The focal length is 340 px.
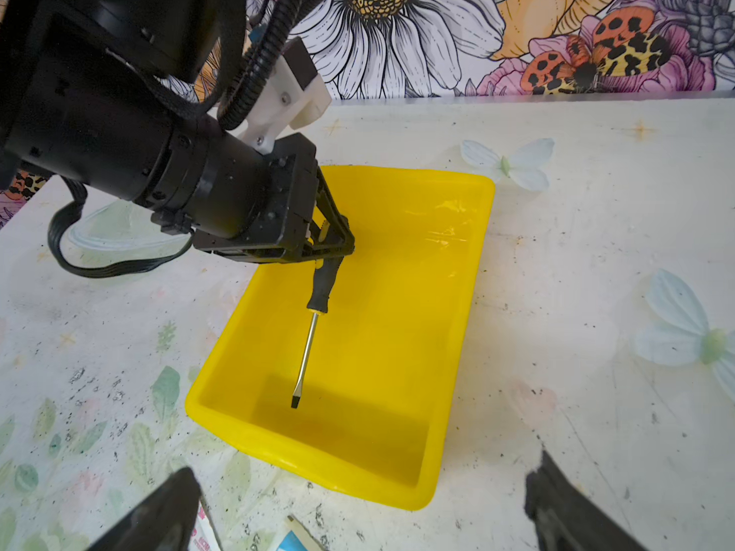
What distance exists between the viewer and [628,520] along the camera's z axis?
20.7 cm

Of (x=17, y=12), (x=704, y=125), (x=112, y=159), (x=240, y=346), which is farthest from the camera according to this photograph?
(x=704, y=125)

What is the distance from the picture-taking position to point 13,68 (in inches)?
4.80

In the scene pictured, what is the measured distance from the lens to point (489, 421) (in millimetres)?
252

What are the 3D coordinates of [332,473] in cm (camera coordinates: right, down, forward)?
(-2.0, 10.6, 18.6)

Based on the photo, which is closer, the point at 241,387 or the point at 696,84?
the point at 241,387

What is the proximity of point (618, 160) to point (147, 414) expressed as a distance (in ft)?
1.74

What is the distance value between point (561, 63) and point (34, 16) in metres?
0.51

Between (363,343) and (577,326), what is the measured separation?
18.1 cm

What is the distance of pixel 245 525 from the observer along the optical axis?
245 mm

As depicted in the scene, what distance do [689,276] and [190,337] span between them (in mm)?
463

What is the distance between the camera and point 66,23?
12.7 centimetres

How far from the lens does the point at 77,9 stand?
0.398ft

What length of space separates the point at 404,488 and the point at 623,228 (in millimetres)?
299

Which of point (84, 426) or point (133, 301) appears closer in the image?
point (84, 426)

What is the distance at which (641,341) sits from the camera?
0.857ft

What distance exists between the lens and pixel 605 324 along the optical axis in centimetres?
27.3

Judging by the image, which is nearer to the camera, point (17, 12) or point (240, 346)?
point (17, 12)

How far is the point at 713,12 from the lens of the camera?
359 mm

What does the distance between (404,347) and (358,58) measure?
1.352ft

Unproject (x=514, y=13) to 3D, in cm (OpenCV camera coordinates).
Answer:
(17.3, -28.9, 41.0)

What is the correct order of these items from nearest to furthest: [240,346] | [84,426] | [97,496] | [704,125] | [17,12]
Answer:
[17,12] → [240,346] → [97,496] → [84,426] → [704,125]

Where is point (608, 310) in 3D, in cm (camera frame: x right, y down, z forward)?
(20.0, 2.8, 27.9)
